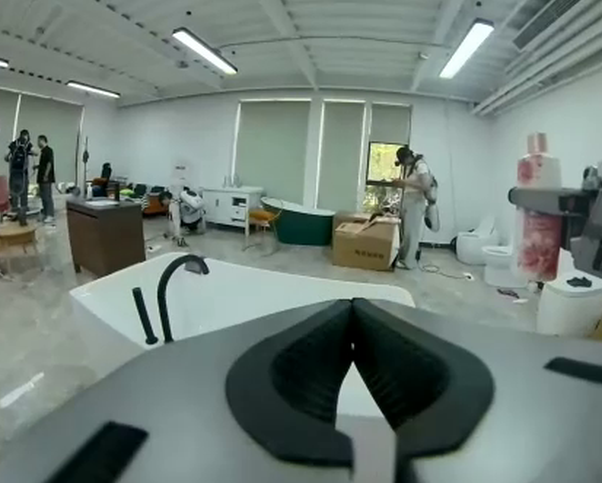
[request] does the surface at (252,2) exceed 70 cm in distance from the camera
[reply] Yes
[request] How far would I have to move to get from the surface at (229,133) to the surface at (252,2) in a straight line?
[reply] 249 cm
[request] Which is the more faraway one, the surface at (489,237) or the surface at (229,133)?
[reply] The surface at (229,133)
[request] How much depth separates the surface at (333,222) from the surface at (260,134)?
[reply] 55 cm
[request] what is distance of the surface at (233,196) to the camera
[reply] 355 cm
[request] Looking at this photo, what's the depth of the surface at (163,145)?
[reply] 414 cm
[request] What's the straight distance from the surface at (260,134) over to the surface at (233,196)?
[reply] 120 cm
